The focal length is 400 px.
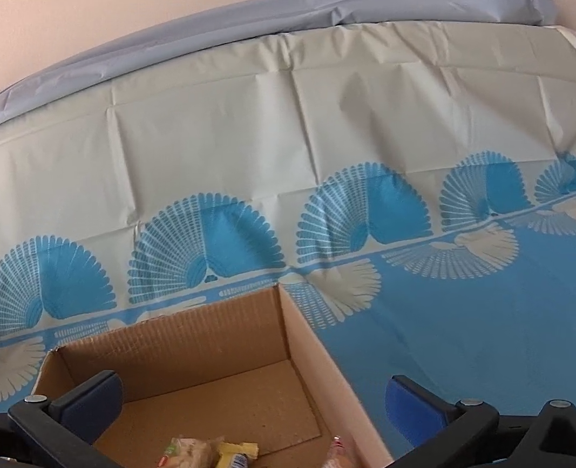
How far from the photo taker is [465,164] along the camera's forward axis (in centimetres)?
77.2

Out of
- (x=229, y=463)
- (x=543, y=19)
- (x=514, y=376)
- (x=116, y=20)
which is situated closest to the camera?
(x=229, y=463)

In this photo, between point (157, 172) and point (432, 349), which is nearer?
point (432, 349)

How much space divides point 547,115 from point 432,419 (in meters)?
0.993

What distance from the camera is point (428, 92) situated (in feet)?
2.430

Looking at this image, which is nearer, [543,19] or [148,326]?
[148,326]

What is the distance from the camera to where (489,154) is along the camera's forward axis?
2.556 feet

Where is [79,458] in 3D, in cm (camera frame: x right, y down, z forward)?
(-3.8, 4.1, 5.9)

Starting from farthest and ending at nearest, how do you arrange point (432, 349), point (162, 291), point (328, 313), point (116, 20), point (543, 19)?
point (543, 19) > point (116, 20) > point (162, 291) > point (328, 313) > point (432, 349)

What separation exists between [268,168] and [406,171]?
0.860 ft

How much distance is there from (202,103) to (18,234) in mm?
401

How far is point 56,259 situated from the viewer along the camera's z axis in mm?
615

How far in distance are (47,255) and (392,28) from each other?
30.89 inches

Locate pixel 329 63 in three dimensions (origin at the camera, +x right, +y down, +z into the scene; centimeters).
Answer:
(8.0, -31.8, 70.2)

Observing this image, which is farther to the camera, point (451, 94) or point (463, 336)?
point (451, 94)

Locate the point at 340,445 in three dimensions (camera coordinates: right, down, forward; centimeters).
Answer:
(4.1, 15.3, 26.6)

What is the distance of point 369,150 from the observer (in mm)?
716

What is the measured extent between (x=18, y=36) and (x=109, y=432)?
32.71 inches

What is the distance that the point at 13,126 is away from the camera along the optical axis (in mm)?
600

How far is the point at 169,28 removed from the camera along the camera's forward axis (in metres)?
0.712

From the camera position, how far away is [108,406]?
10.8 cm

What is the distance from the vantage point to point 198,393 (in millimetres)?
434

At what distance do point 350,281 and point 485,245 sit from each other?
27.4cm
